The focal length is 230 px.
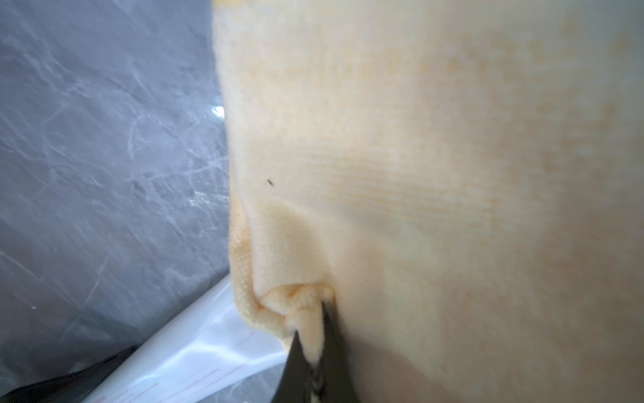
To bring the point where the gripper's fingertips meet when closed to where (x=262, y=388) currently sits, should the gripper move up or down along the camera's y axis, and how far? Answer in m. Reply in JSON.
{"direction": "down", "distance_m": 0.050}

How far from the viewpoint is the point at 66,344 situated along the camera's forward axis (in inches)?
5.54

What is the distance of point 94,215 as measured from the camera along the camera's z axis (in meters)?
0.115

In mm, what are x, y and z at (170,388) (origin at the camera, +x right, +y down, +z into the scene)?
(-76, 94, 119)

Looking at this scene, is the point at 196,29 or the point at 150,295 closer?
the point at 196,29

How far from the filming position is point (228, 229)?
10.7 cm

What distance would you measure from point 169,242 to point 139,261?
22 millimetres

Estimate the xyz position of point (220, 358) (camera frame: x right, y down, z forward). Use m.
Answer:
(-0.047, 0.075, 0.113)

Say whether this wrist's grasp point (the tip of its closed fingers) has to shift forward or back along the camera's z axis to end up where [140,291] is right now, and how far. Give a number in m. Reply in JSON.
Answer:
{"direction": "forward", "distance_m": 0.028}

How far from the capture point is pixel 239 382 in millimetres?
128

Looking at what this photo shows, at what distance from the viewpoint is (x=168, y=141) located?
10.1cm

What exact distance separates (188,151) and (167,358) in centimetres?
9.9

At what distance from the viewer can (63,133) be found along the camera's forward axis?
10.7cm

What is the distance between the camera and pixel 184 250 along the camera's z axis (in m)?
0.113

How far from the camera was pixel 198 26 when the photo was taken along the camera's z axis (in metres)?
0.088

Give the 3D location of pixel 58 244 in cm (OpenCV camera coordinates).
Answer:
(-14.0, 2.5, 12.3)

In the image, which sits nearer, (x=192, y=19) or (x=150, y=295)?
(x=192, y=19)

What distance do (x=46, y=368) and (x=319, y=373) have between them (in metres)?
0.202

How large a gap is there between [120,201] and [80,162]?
25 millimetres

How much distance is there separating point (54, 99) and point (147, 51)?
0.177 feet

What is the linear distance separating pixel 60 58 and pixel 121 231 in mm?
76

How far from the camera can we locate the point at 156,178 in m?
0.106

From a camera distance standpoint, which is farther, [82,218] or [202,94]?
[82,218]

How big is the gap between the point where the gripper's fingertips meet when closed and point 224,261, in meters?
0.052

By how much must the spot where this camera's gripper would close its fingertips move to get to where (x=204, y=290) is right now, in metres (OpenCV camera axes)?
(-0.058, -0.005, 0.022)
